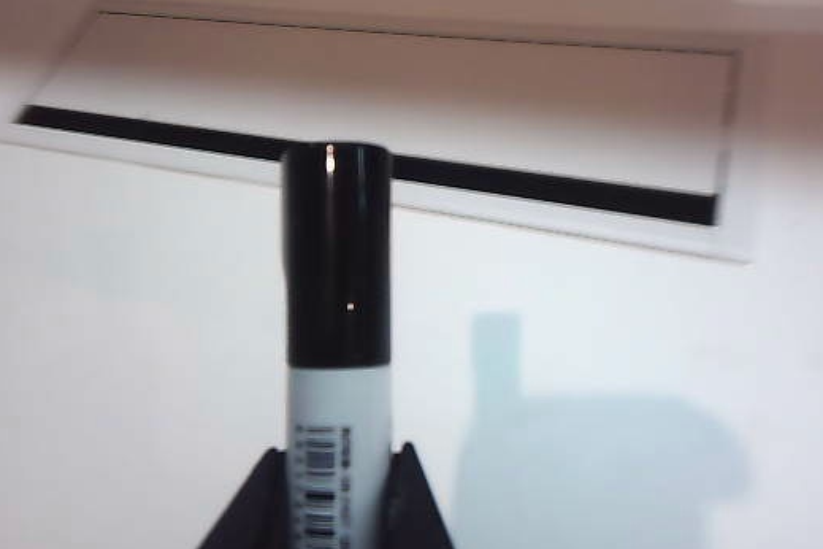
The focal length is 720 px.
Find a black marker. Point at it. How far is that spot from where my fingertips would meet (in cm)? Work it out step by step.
Where the fingertips would meet: at (342, 478), depth ≈ 9.6 cm
Black marker: at (335, 297), depth ≈ 9.9 cm
Ahead = object depth - fingertip depth = 9.9 - 9.6 = 0.3 cm
Right of the fingertips ≈ -0.1 cm
Down from the fingertips ≈ -2.3 cm
Straight-line distance = √(ahead² + right² + down²) = √(0.3² + (-0.1)² + (-2.3)²) = 2.3 cm
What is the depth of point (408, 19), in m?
0.386
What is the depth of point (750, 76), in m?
0.311
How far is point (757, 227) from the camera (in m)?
0.269
